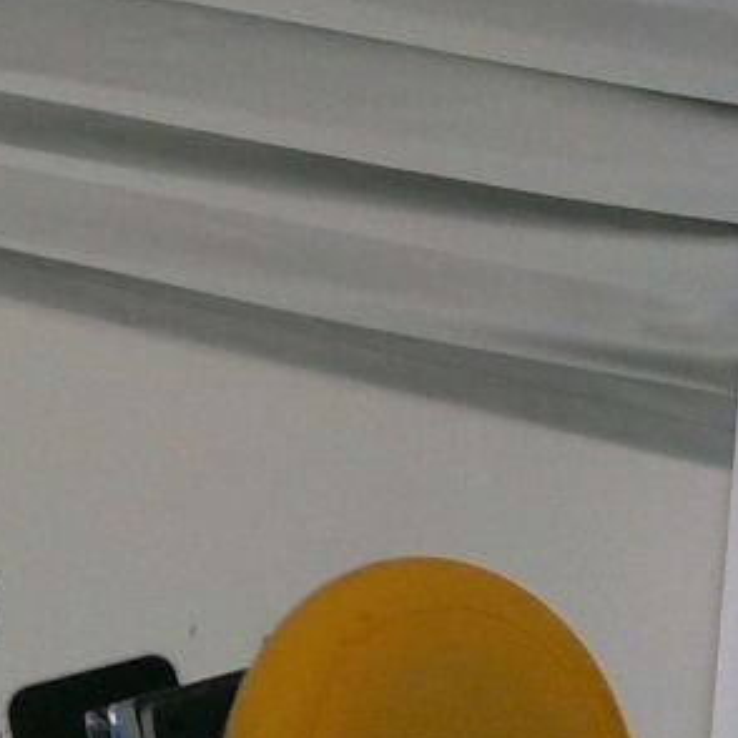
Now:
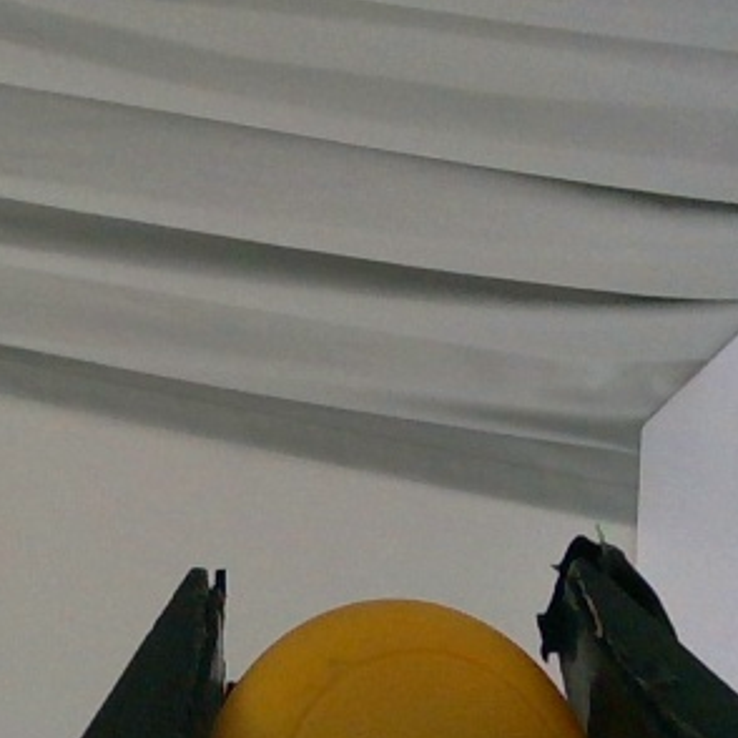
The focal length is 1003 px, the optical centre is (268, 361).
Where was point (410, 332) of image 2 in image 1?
[504, 260]
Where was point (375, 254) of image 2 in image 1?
[475, 175]
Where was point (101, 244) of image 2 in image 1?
[187, 160]
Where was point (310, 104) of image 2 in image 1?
[420, 8]
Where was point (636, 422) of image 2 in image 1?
[736, 362]
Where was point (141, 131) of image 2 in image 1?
[237, 37]
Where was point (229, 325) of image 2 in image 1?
[315, 248]
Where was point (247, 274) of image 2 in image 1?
[337, 195]
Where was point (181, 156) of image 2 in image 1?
[278, 65]
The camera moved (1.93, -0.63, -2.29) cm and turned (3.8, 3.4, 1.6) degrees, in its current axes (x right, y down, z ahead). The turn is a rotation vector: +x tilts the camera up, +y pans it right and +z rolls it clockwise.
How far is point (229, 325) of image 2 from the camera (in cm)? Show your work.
Match in image 1: (315, 248)
Lens distortion: small
Corrected for the turn = (315, 248) rotated by (-3.8, -3.4, -1.6) degrees = (253, 315)
Disparity in x = 253 - 229 = 24 px
Pixels from centre = 253 - 268 = -15 px
Depth = (focal length · move right - pixels from centre · move ahead) / disparity = (1003 · 1.93 - (-15) · (-2.29)) / 24 = (1935.79 - 34.35) / 24 = 1901.44 / 24 = 79.2 cm
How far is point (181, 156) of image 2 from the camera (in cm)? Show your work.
Match in image 1: (278, 65)
Lens distortion: small
Corrected for the turn = (278, 65) rotated by (-3.8, -3.4, -1.6) degrees = (212, 136)
Disparity in x = 212 - 181 = 31 px
Pixels from centre = 212 - 268 = -56 px
Depth = (focal length · move right - pixels from centre · move ahead) / disparity = (1003 · 1.93 - (-56) · (-2.29)) / 31 = (1935.79 - 128.24) / 31 = 1807.55 / 31 = 58.3 cm
